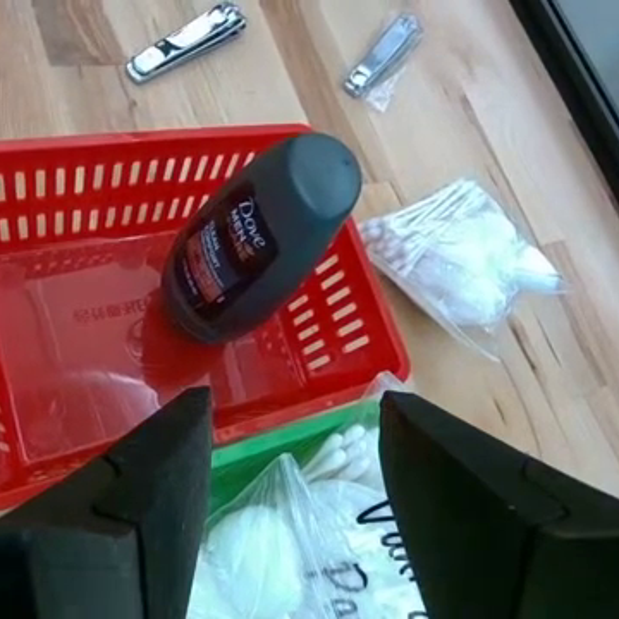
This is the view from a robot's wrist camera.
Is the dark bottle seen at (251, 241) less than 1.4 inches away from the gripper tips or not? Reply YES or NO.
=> NO
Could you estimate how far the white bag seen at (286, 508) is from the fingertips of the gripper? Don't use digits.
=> Three inches
